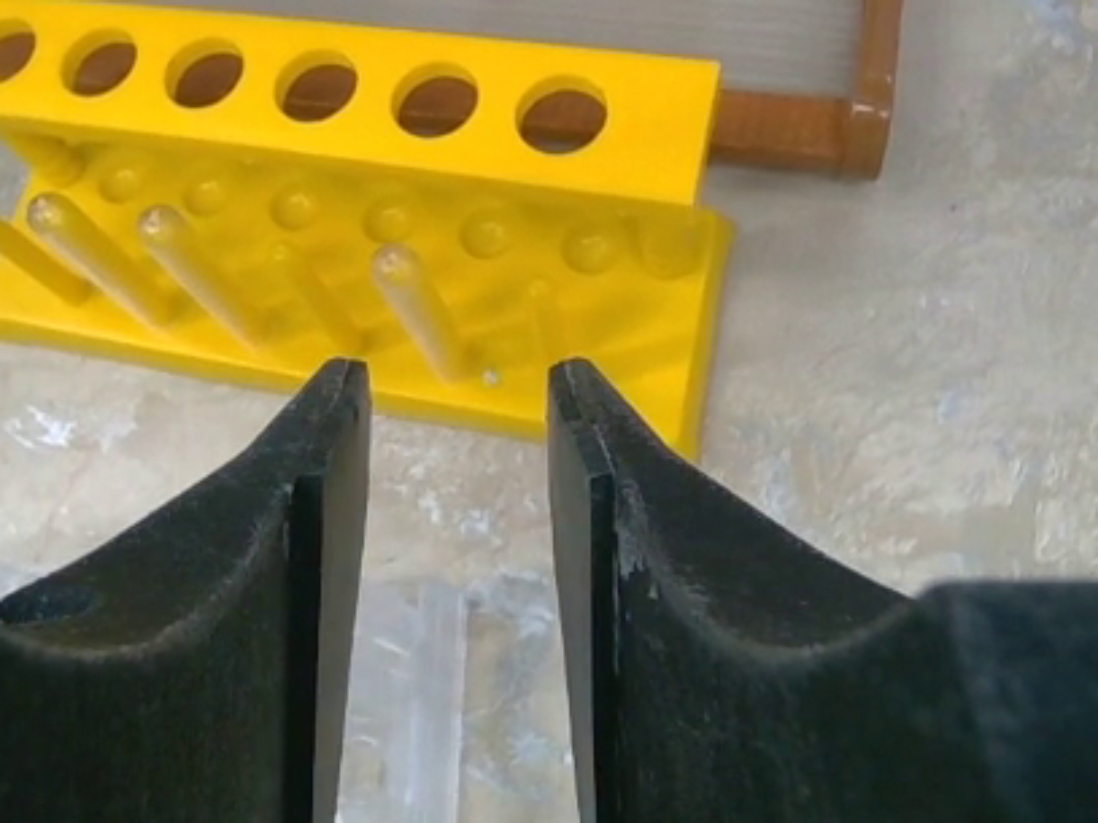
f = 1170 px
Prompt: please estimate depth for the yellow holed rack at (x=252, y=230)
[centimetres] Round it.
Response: About 37 cm

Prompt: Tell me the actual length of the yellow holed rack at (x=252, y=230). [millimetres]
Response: About 229 mm

